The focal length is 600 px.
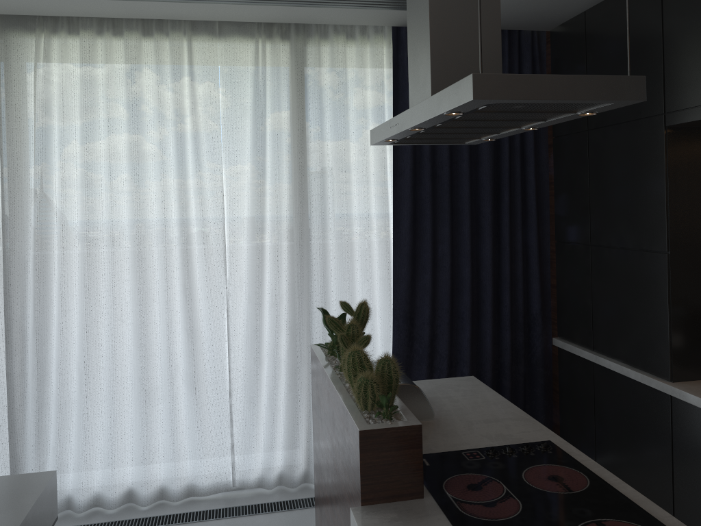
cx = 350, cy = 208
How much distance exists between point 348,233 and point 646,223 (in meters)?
1.49

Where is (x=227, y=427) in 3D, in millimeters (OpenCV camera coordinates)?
(-667, 1186, 3282)

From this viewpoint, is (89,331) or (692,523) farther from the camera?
(89,331)

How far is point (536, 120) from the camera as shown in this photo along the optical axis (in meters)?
1.79

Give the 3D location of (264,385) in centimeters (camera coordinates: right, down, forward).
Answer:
(-48, 98, 334)

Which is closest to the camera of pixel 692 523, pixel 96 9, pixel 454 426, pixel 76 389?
pixel 454 426

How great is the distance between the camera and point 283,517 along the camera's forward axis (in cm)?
305

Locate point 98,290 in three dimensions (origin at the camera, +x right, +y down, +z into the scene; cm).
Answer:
(-132, 42, 316)

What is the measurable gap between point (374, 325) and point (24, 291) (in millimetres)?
1858

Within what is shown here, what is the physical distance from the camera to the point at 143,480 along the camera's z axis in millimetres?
3173

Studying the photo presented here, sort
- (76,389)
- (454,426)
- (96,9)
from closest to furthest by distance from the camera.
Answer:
(454,426) < (96,9) < (76,389)

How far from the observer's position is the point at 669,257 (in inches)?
103

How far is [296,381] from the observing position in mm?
3325

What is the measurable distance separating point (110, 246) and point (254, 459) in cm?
138

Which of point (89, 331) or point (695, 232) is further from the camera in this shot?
point (89, 331)

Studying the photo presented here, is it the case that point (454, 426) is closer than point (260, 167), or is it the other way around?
point (454, 426)

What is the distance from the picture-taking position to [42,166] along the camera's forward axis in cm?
305

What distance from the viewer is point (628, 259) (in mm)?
2870

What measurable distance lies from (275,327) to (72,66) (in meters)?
1.74

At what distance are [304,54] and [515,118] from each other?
1.84 metres

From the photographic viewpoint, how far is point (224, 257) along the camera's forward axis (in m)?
3.27

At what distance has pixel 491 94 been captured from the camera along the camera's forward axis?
1.38m

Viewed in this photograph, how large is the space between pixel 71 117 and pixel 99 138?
6.9 inches
